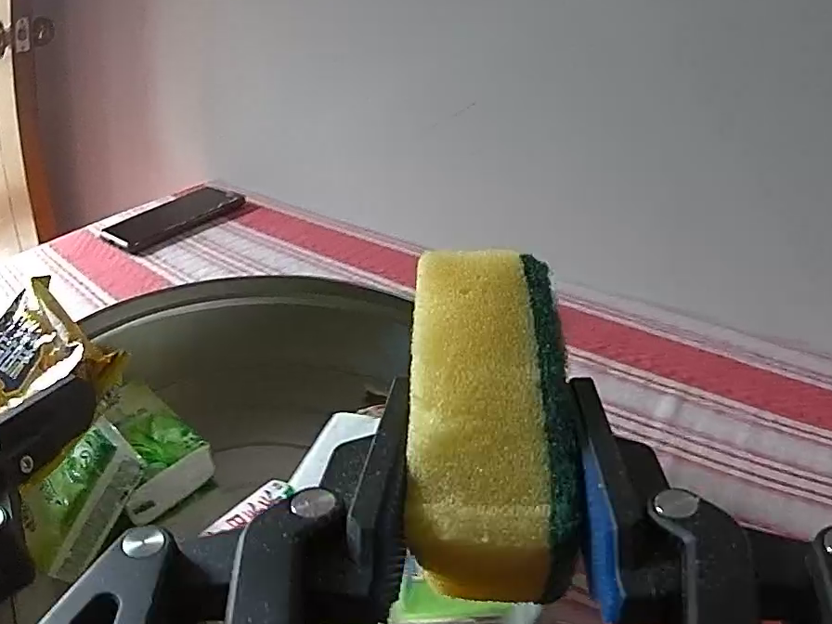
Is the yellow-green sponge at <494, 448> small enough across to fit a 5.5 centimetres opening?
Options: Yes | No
Yes
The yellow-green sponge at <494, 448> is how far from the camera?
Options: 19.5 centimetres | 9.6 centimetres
9.6 centimetres
